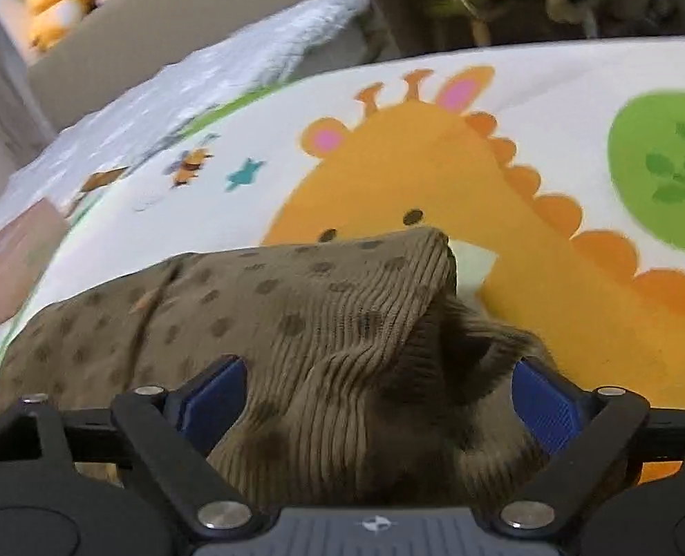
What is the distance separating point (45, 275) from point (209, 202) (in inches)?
11.10

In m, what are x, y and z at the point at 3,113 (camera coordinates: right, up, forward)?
(-1.833, 0.836, 2.219)

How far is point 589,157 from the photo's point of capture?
26.4 centimetres

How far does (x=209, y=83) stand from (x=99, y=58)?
0.984 metres

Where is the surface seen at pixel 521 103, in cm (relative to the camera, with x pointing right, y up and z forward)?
(12.6, 12.3, 33.5)

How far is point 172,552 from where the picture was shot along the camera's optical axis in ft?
0.171

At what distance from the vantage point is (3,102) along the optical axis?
219.6 centimetres

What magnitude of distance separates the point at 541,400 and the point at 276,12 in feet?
4.732

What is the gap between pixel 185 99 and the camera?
0.942m

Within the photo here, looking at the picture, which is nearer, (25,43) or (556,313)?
(556,313)

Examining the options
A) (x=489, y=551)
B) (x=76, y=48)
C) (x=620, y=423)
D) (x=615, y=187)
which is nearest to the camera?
(x=489, y=551)

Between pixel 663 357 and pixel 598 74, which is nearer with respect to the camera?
pixel 663 357

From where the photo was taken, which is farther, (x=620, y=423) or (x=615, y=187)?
(x=615, y=187)

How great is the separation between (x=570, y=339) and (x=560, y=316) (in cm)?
1.4

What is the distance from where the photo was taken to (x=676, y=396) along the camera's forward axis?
15.0 cm

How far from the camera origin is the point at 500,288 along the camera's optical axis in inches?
9.21

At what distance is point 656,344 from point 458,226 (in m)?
0.138

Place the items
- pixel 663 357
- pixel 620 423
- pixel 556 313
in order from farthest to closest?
pixel 556 313, pixel 663 357, pixel 620 423

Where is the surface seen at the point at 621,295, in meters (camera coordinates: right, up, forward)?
(0.115, -0.009, 0.192)

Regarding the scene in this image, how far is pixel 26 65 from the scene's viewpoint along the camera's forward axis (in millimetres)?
1763

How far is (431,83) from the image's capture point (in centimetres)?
40.0

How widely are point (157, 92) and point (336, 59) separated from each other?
500 millimetres

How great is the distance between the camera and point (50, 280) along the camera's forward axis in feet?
1.824
